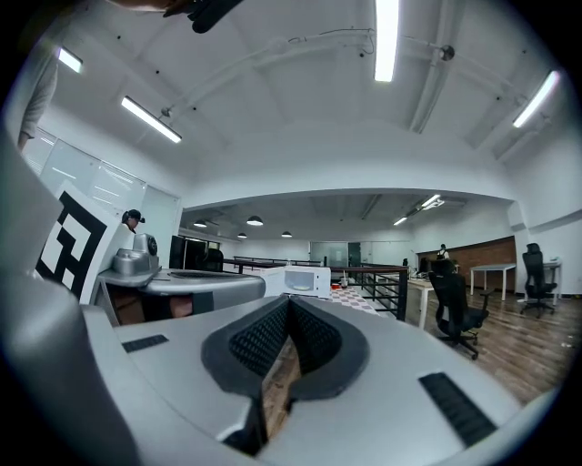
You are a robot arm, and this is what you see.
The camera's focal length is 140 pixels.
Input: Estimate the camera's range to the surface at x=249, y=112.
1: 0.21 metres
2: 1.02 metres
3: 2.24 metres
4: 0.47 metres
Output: 3
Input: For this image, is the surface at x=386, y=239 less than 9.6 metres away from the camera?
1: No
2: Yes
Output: 2
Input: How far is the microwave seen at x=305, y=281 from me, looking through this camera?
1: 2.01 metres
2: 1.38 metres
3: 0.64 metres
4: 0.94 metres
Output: 2
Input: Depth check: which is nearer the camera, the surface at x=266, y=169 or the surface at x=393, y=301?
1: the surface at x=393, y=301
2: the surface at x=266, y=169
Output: 1
